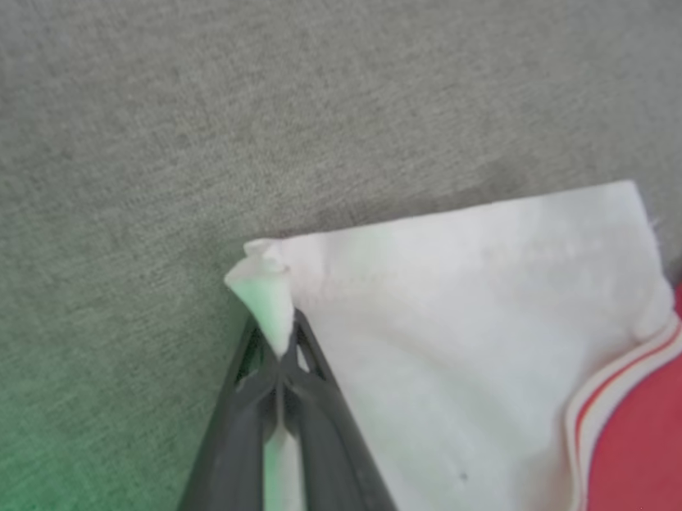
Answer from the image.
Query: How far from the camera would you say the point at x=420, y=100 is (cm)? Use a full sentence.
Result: The point at x=420, y=100 is at a depth of 13.5 cm.
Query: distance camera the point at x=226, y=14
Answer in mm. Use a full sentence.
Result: Relative to the camera, the point at x=226, y=14 sits at a depth of 102 mm.
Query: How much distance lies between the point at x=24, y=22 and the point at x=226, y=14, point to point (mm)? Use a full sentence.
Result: Measured point to point, the point at x=24, y=22 and the point at x=226, y=14 are 48 mm apart.
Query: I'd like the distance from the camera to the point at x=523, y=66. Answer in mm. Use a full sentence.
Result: The estimated depth of the point at x=523, y=66 from the camera is 160 mm.
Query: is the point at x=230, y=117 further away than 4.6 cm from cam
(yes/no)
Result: yes
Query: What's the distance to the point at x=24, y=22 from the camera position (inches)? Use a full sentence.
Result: The camera is separated from the point at x=24, y=22 by 3.1 in.
